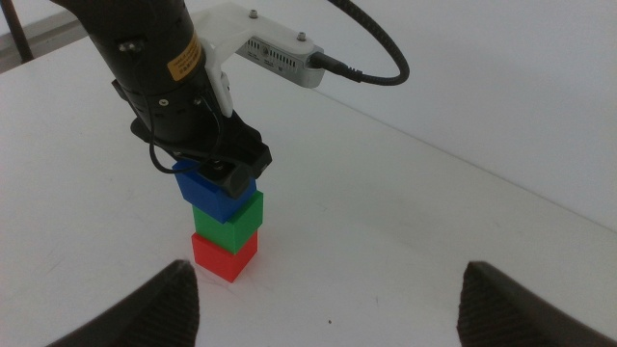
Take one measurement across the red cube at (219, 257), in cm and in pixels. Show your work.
True size ≈ 6.5 cm
Edge pixels: (195, 259), (252, 256)
Apparent size = √((252 − 195)² + (259 − 256)²) = 57 px
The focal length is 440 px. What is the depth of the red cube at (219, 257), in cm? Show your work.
Depth = focal length × true size / apparent size = 440 × 6.5 / 57 = 50.2 cm
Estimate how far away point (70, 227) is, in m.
0.527
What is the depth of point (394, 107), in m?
0.701
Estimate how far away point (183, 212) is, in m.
0.554
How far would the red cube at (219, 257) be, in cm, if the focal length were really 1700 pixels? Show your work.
Depth = focal length × true size / apparent size = 1700 × 6.5 / 57 = 193.9 cm
